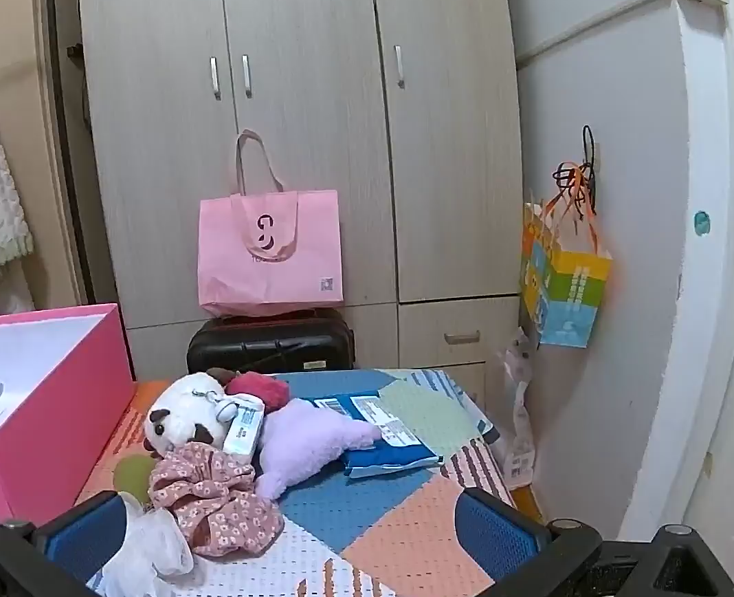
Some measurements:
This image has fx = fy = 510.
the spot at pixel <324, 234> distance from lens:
110.3 cm
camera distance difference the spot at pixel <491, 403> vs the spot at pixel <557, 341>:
43.3 cm
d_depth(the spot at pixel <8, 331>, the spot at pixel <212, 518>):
19.6 cm
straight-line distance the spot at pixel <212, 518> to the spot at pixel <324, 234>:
85.5 cm
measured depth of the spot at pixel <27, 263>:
120.8 cm
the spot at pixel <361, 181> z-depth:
119.9 cm
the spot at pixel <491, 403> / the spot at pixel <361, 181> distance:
68.3 cm
